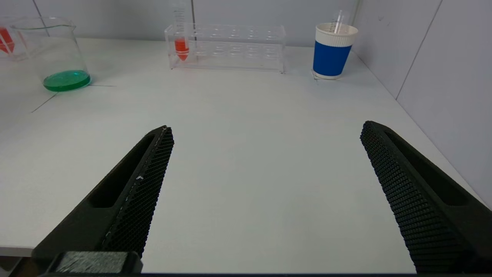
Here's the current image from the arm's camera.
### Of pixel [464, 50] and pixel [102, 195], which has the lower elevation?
It's pixel [464, 50].

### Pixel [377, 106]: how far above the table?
It's 0.0cm up.

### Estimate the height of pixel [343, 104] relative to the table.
It's 0.0cm up.

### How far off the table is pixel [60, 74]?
Its height is 3.1cm.

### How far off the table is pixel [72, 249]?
Its height is 14.9cm.

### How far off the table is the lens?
It's 21.3cm up.

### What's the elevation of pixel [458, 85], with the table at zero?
Its height is 8.0cm.

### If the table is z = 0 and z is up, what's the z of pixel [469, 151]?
Its height is 2.8cm.

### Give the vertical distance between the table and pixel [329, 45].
It's 6.9cm up.

